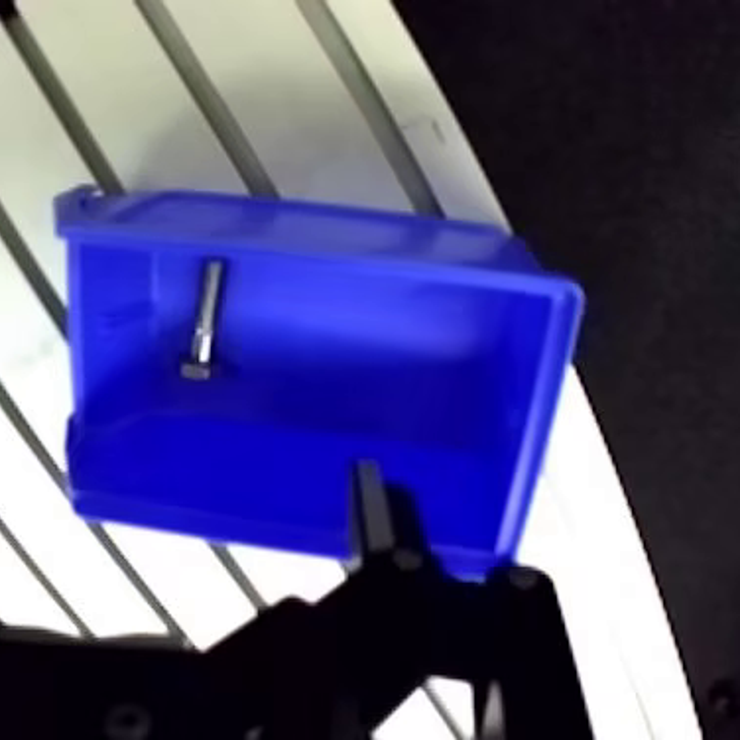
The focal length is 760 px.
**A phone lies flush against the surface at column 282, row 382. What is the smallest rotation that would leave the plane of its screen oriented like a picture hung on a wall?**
80°

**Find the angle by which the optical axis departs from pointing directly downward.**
23°

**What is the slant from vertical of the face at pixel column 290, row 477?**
5°

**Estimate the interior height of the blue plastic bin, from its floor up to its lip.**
7.0 centimeters

